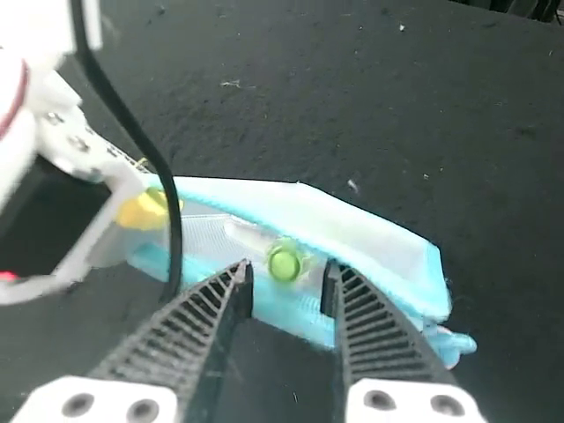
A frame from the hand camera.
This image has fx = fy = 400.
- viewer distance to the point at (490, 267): 28.4 cm
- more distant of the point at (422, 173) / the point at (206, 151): the point at (206, 151)
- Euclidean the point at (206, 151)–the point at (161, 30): 20.0 cm
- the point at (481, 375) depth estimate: 25.6 cm
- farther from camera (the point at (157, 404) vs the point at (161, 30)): the point at (161, 30)
